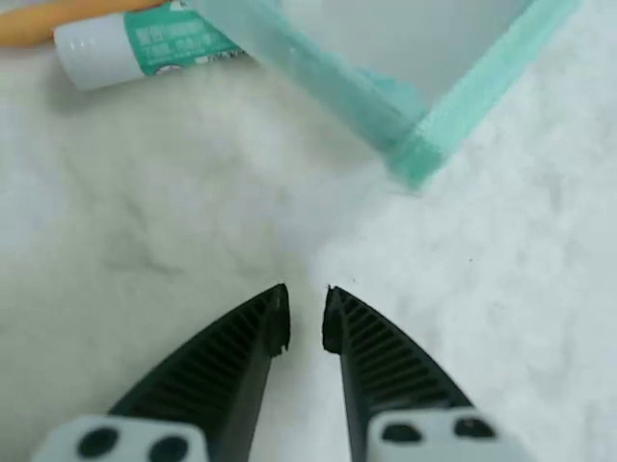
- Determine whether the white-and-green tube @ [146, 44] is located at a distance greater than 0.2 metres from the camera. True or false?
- False.
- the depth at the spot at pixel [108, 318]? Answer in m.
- 0.142 metres.
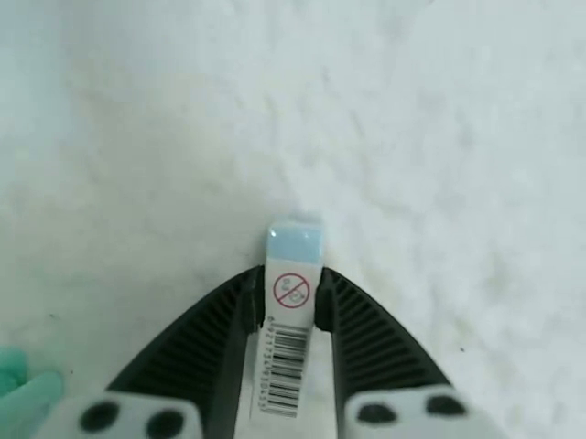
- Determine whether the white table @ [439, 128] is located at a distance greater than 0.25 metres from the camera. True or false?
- False.
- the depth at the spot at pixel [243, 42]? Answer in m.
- 0.131 metres.
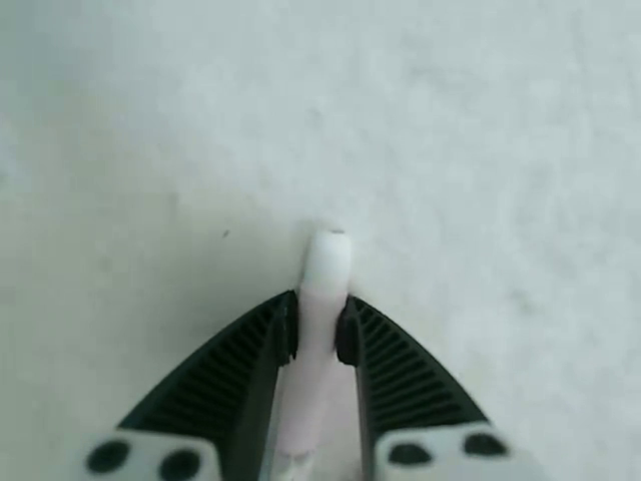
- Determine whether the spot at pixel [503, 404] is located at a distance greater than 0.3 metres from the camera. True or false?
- False.
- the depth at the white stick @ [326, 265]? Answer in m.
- 0.134 metres.
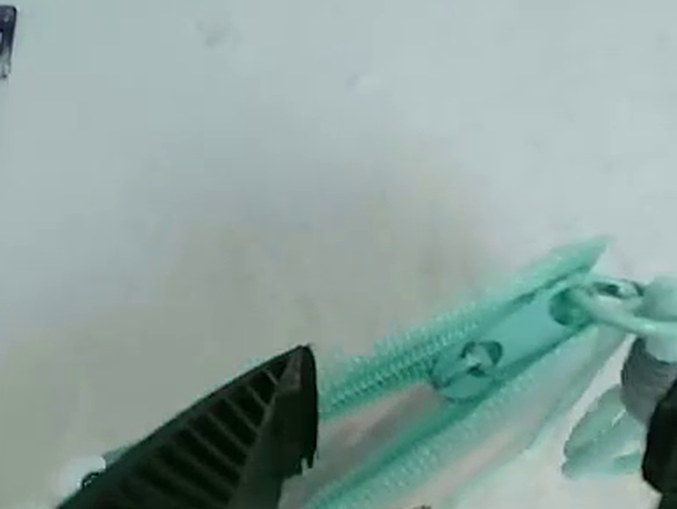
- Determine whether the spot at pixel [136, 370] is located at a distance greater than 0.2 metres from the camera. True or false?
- True.
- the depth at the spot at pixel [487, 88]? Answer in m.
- 0.383 metres.
